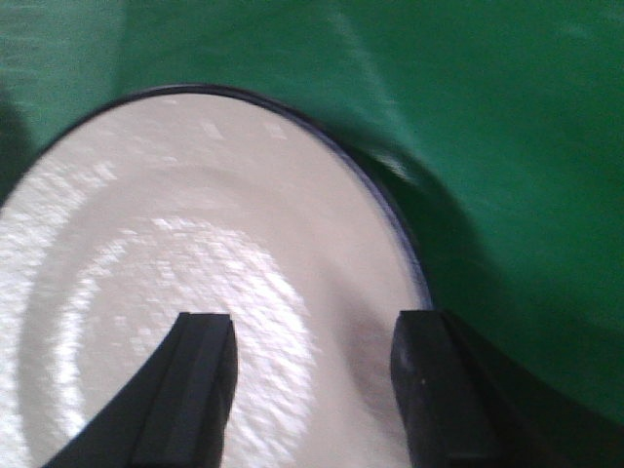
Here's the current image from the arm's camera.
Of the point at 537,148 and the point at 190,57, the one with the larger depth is the point at 190,57.
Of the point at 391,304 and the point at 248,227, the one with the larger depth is the point at 248,227.
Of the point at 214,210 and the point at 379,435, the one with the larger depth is the point at 214,210.
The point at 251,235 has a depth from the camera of 196 millimetres.
